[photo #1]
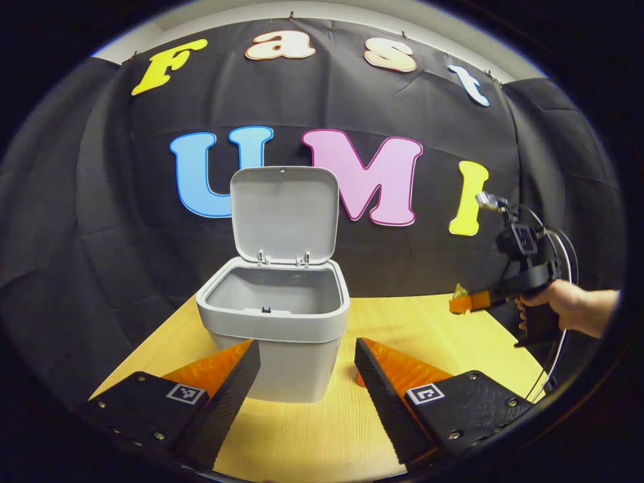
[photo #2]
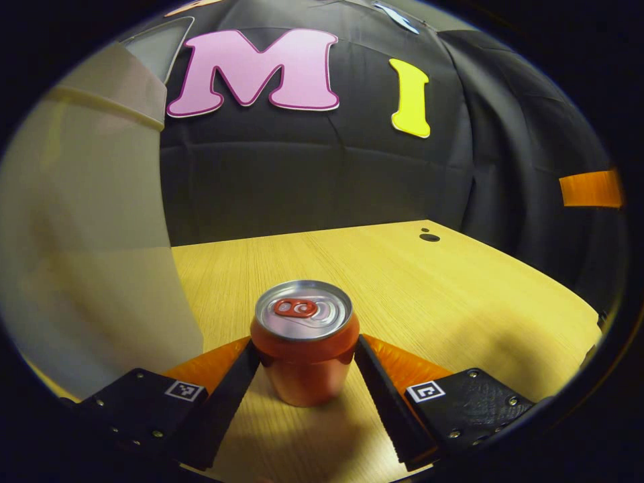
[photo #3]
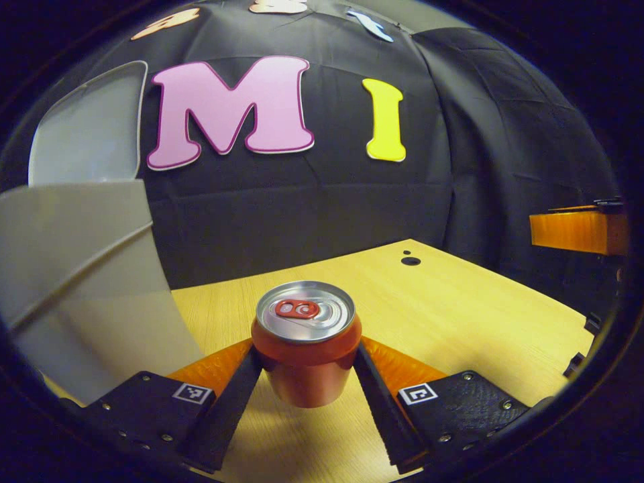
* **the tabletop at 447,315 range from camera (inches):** 13
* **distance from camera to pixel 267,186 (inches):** 18
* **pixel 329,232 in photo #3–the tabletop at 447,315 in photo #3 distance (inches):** 15
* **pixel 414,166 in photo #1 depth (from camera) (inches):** 23
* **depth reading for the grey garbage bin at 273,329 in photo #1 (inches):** 9
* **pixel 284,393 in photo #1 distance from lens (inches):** 12
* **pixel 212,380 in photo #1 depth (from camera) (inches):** 3
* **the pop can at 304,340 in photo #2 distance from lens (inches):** 4
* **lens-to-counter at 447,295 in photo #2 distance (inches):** 11
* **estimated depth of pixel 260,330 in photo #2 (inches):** 4
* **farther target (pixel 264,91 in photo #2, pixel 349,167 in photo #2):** pixel 349,167 in photo #2
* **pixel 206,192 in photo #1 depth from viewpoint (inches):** 23
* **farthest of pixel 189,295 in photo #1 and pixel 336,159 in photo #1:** pixel 189,295 in photo #1
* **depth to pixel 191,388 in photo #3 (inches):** 2
